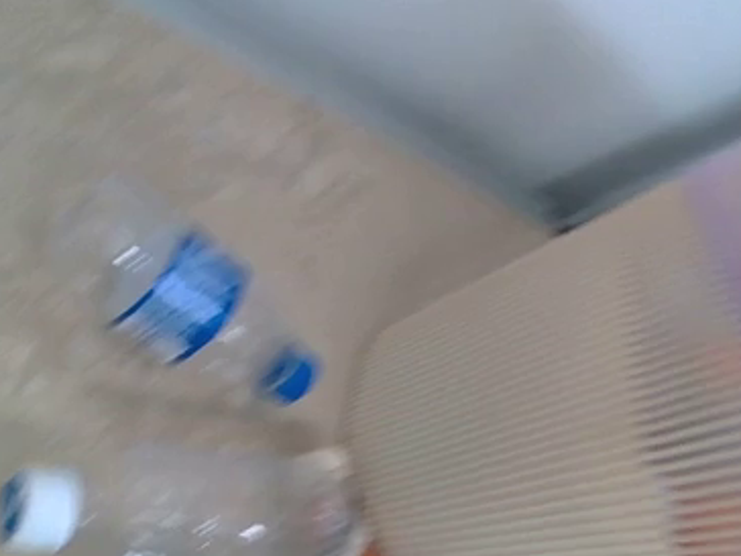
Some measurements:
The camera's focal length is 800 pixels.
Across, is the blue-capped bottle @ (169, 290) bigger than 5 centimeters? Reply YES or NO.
YES
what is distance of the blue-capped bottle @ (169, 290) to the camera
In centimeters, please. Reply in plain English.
From the viewpoint of this photo, the blue-capped bottle @ (169, 290) is 37.3 centimeters away.
